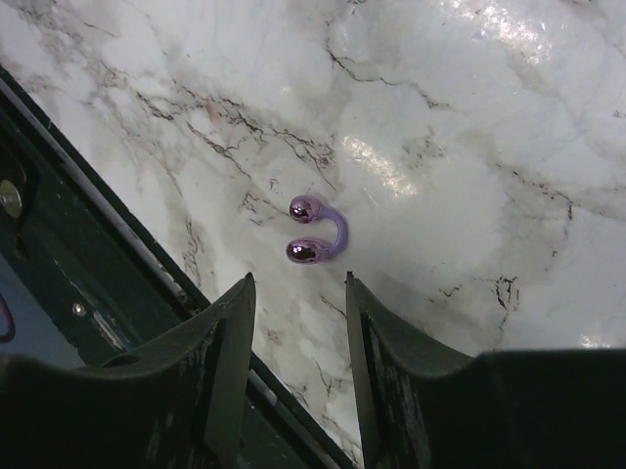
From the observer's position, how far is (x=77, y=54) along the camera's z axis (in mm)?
229

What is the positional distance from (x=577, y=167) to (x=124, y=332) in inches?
11.12

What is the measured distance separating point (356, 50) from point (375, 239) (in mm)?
76

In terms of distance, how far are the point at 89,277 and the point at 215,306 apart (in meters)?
0.216

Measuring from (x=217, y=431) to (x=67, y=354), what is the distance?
30.4 centimetres

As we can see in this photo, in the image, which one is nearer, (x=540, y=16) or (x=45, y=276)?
(x=540, y=16)

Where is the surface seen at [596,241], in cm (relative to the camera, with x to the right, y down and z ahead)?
(9.2, 0.2, 12.5)

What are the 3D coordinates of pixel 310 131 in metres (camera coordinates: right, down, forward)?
(-0.002, -0.045, 0.166)

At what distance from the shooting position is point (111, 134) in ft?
0.758

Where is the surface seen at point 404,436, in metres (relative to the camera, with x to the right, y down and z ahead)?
(0.014, 0.032, 0.060)

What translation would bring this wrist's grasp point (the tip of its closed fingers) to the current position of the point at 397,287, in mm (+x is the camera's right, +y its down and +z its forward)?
(41, 2, 14)

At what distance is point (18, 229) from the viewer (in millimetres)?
310

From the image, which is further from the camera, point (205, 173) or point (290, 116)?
point (205, 173)

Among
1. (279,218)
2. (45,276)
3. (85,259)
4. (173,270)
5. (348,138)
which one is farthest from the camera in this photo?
(45,276)

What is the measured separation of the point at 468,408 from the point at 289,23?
162 millimetres

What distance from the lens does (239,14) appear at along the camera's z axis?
0.554 ft

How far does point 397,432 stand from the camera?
0.198 feet

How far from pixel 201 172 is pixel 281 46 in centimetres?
7.7

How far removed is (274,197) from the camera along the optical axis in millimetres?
184

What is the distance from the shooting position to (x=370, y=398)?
0.283 feet

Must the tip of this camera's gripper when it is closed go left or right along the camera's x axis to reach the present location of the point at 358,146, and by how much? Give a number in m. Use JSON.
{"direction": "right", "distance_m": 0.024}

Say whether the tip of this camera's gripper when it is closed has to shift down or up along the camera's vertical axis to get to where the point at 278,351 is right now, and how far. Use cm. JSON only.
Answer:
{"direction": "down", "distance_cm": 4.2}

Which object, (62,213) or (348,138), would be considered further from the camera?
(62,213)

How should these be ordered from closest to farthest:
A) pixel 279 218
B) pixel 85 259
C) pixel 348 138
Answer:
pixel 348 138, pixel 279 218, pixel 85 259

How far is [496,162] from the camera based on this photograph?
13.4 centimetres

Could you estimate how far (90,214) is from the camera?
26.5 centimetres

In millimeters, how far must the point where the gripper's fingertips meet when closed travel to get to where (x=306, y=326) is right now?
51
